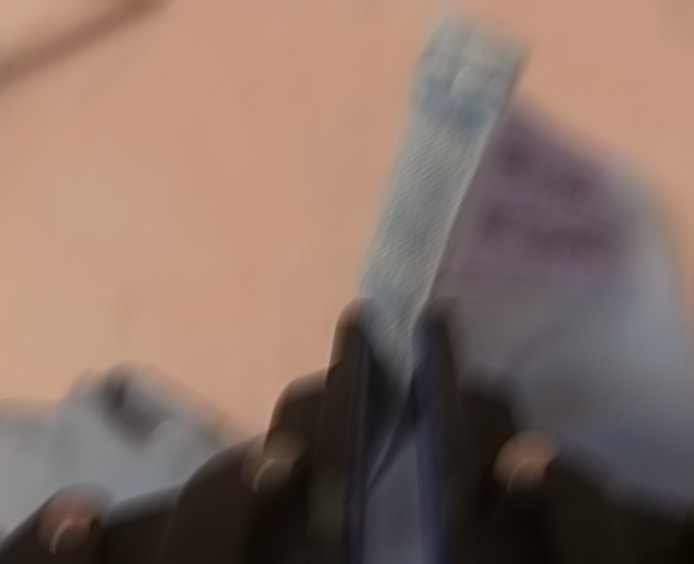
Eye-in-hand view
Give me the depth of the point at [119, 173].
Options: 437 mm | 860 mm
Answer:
437 mm
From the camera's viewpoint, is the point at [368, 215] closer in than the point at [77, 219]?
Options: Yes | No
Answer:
Yes
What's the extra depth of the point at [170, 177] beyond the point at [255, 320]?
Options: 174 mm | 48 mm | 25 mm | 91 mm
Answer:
91 mm
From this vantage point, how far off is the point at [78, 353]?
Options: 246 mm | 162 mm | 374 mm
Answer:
374 mm
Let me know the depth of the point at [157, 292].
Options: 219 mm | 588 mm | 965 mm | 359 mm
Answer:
359 mm
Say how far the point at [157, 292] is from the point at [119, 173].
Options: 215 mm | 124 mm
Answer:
124 mm
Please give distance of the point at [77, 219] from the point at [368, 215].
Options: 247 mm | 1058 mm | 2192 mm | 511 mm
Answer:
247 mm
